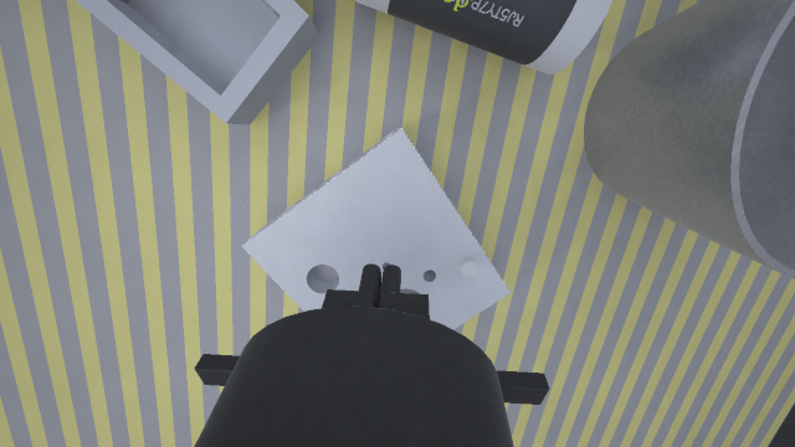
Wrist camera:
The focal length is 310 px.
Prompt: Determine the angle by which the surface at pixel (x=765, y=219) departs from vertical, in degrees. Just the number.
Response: 9

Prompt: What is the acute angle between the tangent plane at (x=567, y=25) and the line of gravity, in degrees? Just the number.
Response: 60

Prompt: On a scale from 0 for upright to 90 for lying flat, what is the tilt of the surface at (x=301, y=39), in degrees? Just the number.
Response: 0

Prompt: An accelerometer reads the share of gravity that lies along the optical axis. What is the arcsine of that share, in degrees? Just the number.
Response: 72

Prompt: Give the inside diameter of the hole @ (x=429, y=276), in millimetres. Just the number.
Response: 8

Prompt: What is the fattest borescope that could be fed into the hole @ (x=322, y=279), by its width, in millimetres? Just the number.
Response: 19

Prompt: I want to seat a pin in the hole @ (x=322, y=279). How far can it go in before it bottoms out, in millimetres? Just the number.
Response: 14

